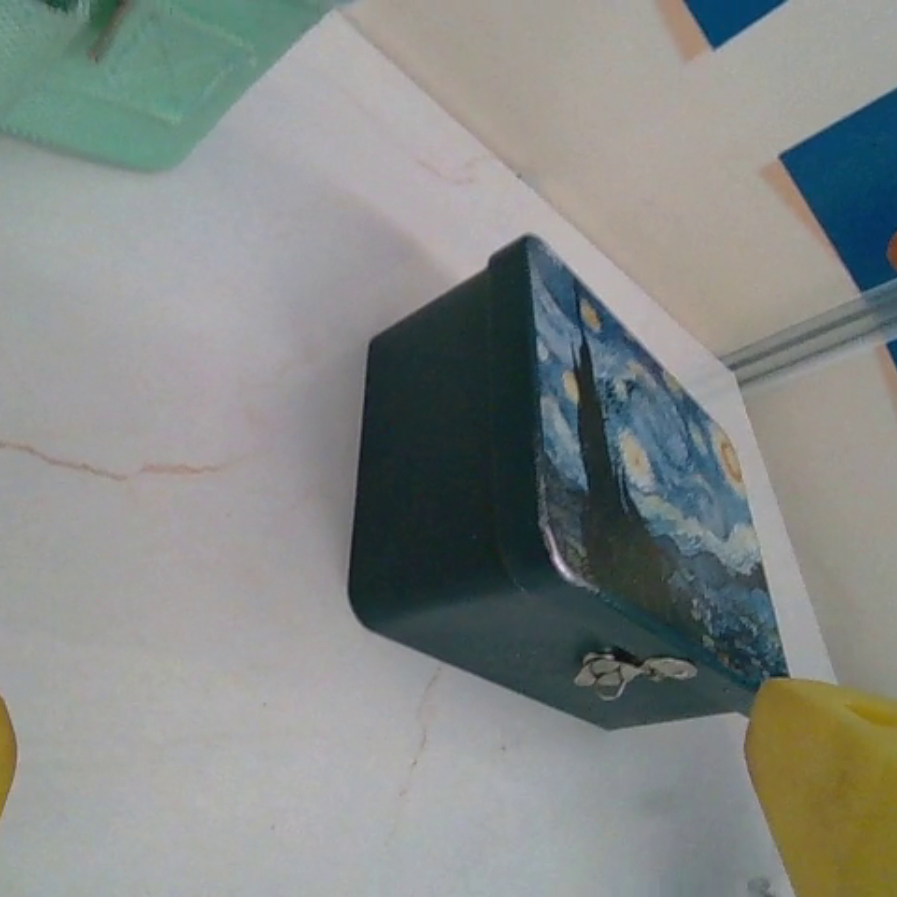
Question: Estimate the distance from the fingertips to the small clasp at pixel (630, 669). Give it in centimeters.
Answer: 17.4 cm

